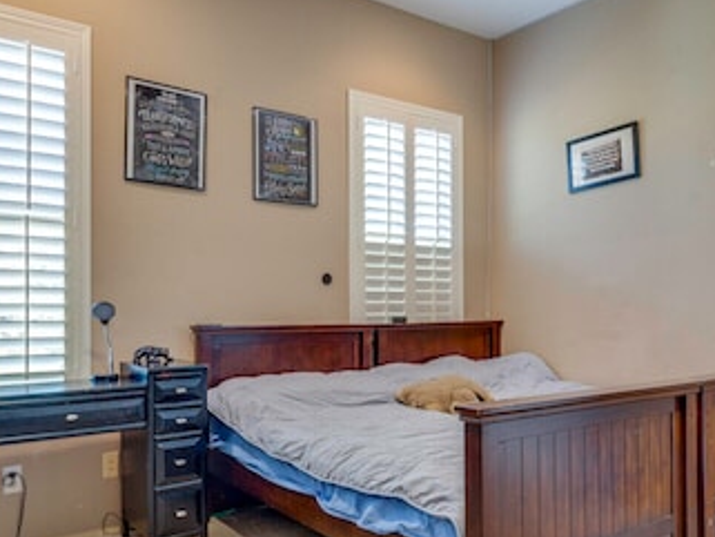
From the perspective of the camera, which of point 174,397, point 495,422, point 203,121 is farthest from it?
point 203,121

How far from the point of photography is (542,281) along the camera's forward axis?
4.54 m

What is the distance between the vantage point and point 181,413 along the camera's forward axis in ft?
9.78

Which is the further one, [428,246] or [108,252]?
[428,246]

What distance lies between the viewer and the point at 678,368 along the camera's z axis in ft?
12.2

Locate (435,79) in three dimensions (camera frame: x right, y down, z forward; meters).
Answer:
(0.57, -1.35, 4.72)

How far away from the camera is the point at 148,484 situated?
2.89 m

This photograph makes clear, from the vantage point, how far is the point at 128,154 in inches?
135

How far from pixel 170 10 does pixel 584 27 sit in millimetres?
2632

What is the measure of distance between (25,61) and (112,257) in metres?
1.00

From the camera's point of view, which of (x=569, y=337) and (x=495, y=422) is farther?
(x=569, y=337)

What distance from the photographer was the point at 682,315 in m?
3.70

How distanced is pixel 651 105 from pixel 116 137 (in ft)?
10.1

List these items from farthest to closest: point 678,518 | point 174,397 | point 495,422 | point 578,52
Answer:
1. point 578,52
2. point 174,397
3. point 678,518
4. point 495,422

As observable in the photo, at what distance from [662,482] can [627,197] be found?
2222 millimetres

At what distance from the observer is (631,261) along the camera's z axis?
3.98 metres

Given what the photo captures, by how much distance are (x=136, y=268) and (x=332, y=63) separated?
6.08ft

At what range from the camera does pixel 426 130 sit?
4630 millimetres

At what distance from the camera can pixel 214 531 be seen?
323 cm

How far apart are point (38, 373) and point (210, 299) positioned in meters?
0.96

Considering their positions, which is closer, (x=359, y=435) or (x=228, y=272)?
(x=359, y=435)

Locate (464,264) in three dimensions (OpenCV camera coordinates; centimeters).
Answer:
(80, -2, 476)

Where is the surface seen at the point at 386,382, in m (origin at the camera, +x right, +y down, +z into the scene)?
(0.17, 0.65, 3.62)
